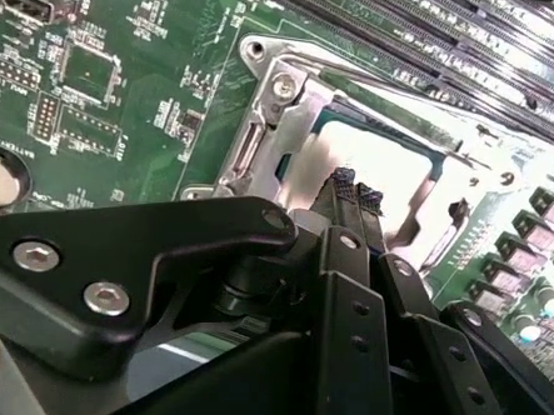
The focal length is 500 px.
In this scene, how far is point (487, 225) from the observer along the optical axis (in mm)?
175

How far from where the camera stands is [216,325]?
0.104m

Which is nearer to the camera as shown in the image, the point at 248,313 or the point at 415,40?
the point at 248,313

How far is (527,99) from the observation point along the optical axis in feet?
0.502

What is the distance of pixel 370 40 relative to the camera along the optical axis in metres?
0.150

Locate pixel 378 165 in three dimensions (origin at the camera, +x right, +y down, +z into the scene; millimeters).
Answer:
(33, -13, 160)

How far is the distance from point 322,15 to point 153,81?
0.187ft

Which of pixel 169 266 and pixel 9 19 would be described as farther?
pixel 9 19

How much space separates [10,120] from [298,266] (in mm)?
120

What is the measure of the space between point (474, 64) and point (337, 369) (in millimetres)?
115

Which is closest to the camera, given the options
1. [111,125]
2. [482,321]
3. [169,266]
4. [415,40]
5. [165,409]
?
[165,409]

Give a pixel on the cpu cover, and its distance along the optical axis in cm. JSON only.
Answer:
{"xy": [273, 98], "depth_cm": 15.6}

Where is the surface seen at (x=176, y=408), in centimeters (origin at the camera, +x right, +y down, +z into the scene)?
(-1.3, 2.6, 6.4)

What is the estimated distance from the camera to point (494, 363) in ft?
0.335

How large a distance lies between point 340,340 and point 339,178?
0.085 m

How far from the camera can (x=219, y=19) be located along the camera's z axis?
0.153m

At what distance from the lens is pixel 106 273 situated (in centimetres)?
7.6

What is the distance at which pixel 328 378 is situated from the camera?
0.227 feet
